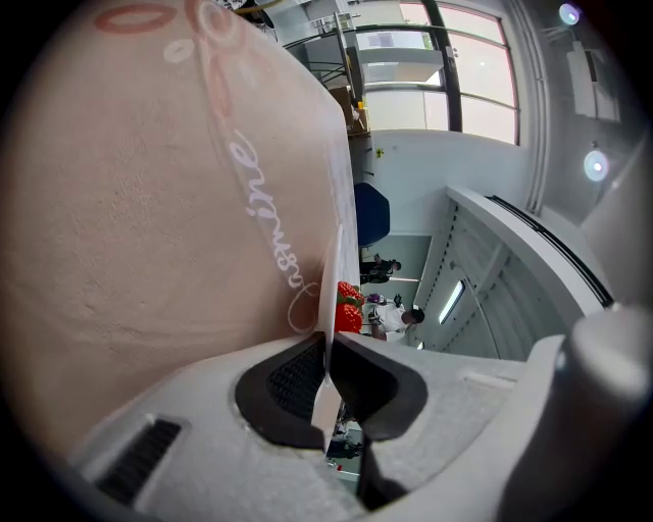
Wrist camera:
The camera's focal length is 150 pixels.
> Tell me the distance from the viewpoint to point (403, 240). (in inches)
About 147.1 in
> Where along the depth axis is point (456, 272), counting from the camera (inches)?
About 111.7 in
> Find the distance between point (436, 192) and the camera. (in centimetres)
About 280.7 cm
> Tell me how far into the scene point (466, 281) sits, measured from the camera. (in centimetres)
About 231.2 cm
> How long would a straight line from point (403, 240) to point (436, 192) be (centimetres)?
About 141.4 cm
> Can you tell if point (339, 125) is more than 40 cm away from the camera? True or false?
False
